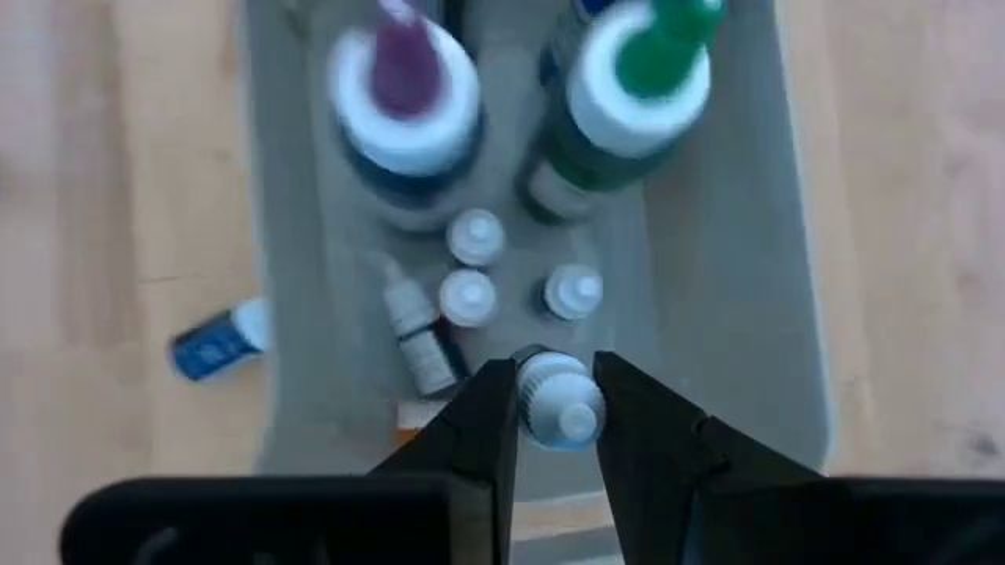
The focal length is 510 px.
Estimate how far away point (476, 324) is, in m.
0.161
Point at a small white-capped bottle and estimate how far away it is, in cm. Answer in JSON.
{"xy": [476, 234], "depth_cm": 15.3}
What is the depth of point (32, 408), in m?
0.171
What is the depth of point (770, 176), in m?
0.131
